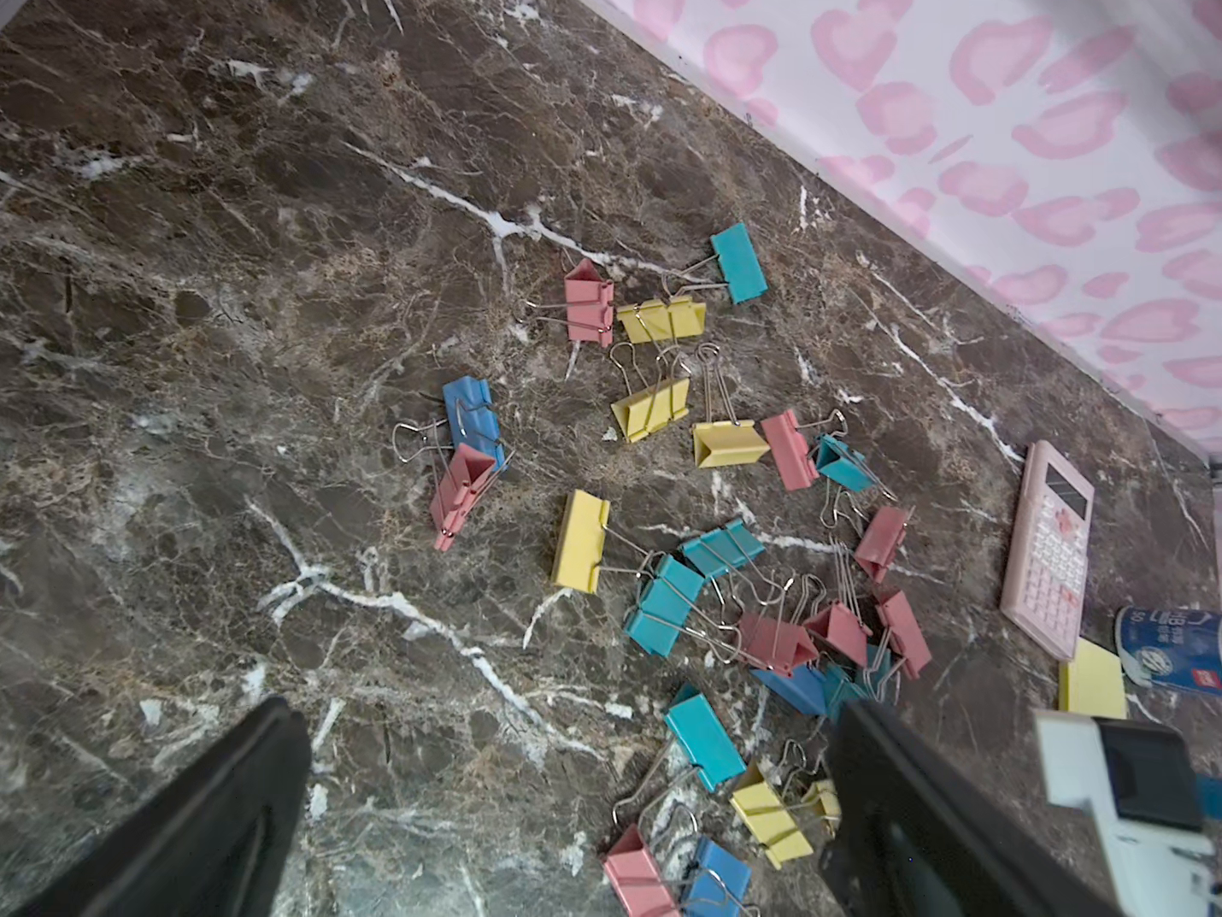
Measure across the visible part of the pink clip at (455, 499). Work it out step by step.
Actual span ≈ 4.6 cm
Endpoints: (437, 533), (482, 452)
Span in pixels = sqrt((482 - 437)^2 + (533 - 452)^2) = 93 px
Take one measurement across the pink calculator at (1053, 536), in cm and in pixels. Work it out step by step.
Actual span ≈ 16.4 cm
Endpoints: (1036, 640), (1066, 460)
Span in pixels = sqrt((1066 - 1036)^2 + (640 - 460)^2) = 182 px
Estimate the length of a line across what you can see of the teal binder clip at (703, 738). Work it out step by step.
Actual span ≈ 5.6 cm
Endpoints: (677, 696), (728, 779)
Span in pixels = sqrt((728 - 677)^2 + (779 - 696)^2) = 97 px
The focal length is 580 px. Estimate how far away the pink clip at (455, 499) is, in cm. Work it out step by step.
Depth = focal length * actual span / span in pixels = 580 * 4.6 / 93 = 28.7 cm
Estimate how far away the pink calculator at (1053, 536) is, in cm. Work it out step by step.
Depth = focal length * actual span / span in pixels = 580 * 16.4 / 182 = 52.3 cm
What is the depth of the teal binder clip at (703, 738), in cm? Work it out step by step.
Depth = focal length * actual span / span in pixels = 580 * 5.6 / 97 = 33.5 cm
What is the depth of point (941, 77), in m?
0.45
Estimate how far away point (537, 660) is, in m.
0.32
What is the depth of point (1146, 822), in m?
0.22
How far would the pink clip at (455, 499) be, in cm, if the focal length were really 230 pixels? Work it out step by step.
Depth = focal length * actual span / span in pixels = 230 * 4.6 / 93 = 11.4 cm
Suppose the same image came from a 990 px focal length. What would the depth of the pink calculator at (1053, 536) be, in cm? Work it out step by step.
Depth = focal length * actual span / span in pixels = 990 * 16.4 / 182 = 89.2 cm
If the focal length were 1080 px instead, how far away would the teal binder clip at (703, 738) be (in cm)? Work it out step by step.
Depth = focal length * actual span / span in pixels = 1080 * 5.6 / 97 = 62.4 cm
